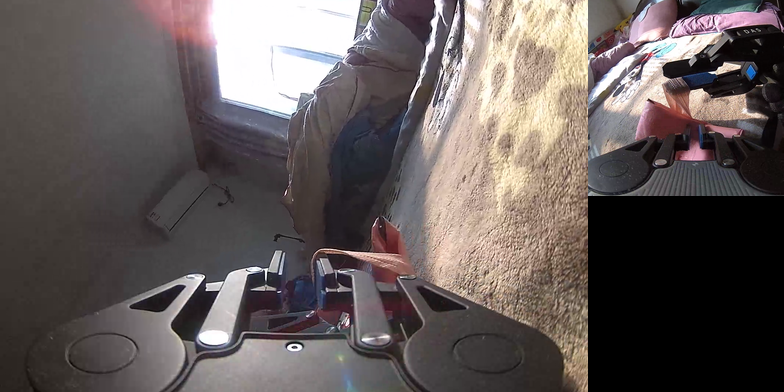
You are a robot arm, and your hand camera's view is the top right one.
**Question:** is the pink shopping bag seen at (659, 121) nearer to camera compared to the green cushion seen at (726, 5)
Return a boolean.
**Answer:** true

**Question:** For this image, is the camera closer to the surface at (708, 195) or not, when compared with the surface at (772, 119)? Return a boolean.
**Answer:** true

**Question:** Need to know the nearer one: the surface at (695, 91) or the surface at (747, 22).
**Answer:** It looks like the surface at (695, 91) is nearer.

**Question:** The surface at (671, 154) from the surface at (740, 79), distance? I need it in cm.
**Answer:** 12.3 cm

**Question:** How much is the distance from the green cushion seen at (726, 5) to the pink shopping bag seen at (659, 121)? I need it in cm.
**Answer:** The distance is about 67.5 cm.

